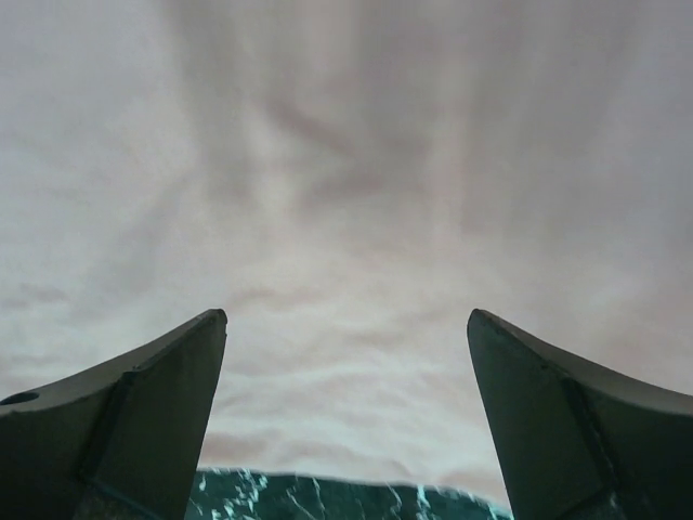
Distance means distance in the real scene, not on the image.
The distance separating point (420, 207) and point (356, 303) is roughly 6.0 cm.
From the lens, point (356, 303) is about 20.6 cm away.
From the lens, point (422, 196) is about 17.0 cm away.
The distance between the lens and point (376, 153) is 16.4 cm.
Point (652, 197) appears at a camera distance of 15.4 cm.
